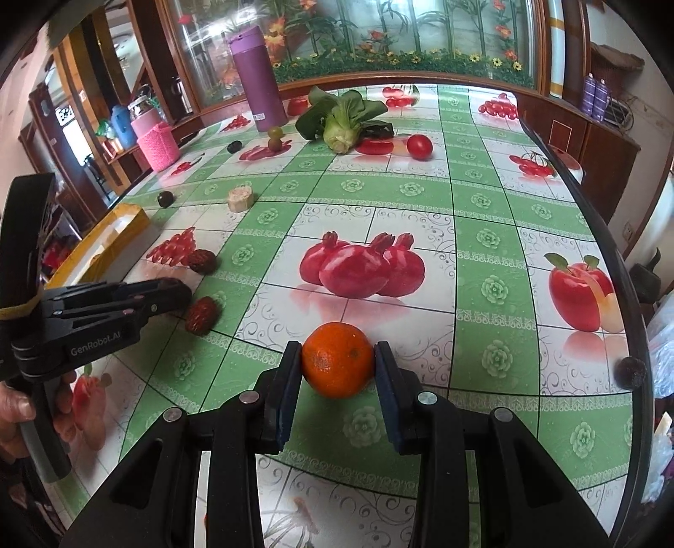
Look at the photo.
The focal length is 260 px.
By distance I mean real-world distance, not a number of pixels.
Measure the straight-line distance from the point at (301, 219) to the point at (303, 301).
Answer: 0.09 meters
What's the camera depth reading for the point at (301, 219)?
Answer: 0.22 meters
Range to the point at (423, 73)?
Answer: 0.79 meters
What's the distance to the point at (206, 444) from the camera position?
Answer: 0.06 meters
